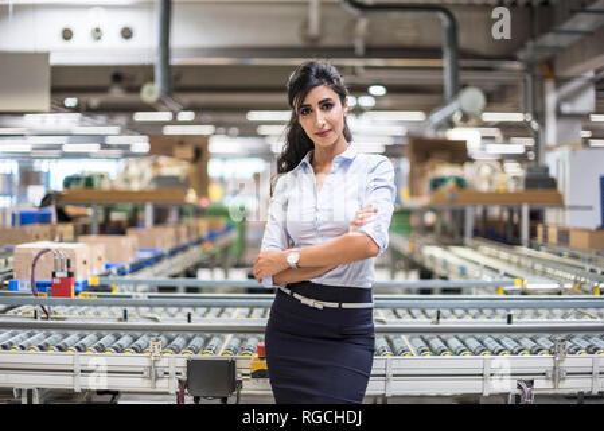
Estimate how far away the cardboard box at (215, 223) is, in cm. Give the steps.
Endpoints: (205, 223), (227, 221)
True span ≈ 32.7 cm
Span in the image = √((227 − 205)² + (223 − 221)²) = 22 px
Focal length ≈ 540 px
Depth = focal length × true span ÷ span in the image = 540 × 32.7 ÷ 22 = 802.6 cm
